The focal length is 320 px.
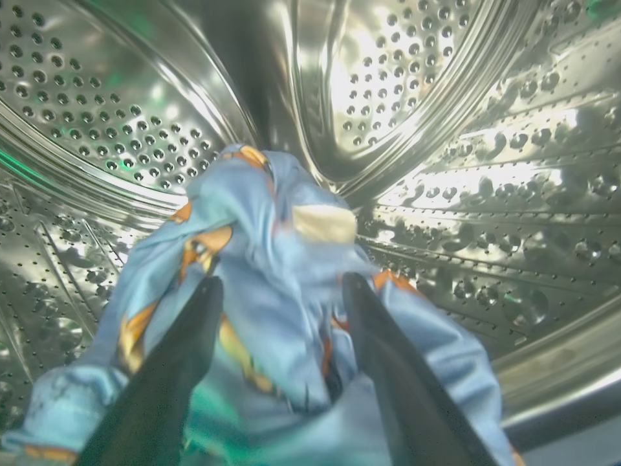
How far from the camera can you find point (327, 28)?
0.248 meters

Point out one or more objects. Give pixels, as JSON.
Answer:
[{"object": "blue garment", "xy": [272, 213]}]

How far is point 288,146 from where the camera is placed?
30.0 centimetres

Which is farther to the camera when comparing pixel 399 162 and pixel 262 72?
pixel 399 162

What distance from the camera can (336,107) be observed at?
0.963 feet

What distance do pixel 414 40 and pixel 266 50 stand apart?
0.418 ft

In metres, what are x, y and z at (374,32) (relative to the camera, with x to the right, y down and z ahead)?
(0.052, -0.162, 0.265)

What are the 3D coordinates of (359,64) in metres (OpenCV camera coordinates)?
(0.042, -0.143, 0.278)

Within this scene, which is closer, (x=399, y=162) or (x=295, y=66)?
(x=295, y=66)

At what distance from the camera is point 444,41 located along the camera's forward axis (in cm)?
28.1

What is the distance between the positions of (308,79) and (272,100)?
0.034 metres

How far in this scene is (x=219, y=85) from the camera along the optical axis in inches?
10.43

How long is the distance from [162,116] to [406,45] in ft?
0.721

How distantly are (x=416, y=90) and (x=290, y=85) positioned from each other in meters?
0.119

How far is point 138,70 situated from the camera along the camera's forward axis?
257mm

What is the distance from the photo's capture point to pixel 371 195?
1.109ft

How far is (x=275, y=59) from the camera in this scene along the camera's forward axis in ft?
0.827
